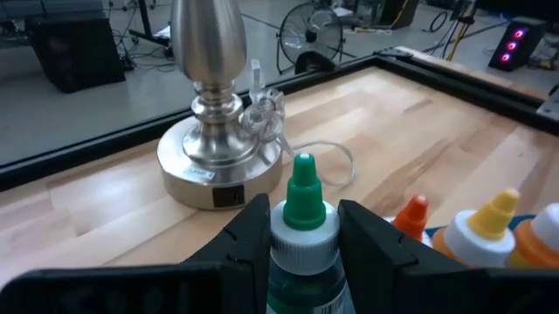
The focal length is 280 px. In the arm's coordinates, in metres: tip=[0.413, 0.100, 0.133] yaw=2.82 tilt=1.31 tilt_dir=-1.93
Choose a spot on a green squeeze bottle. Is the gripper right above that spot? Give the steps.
Green squeeze bottle: at (304, 196)
Where the gripper would land: (308, 208)
Offset right in the image ≈ -0.004 m
Offset up in the image ≈ -0.009 m (as if seen from straight overhead; perspective puts the point's pixel above the landing spot)
Image right, in the arm's axes = (cos(yaw), sin(yaw)) = (cos(2.82), sin(2.82)) = (-0.949, 0.316)
Image up, in the arm's axes = (-sin(yaw), cos(yaw)) = (-0.316, -0.949)
Move = offset right · image right + offset up · image up = -0.004 · (-0.949, 0.316) + (-0.009) · (-0.316, -0.949) = (0.007, 0.007) m
Goal = tip + move = (0.413, 0.100) + (0.007, 0.007) = (0.420, 0.107) m
Length of the move = √(0.007² + 0.007²) = 0.010 m
Lined up (within 0.02 m)? 0.010 < 0.02, so yes
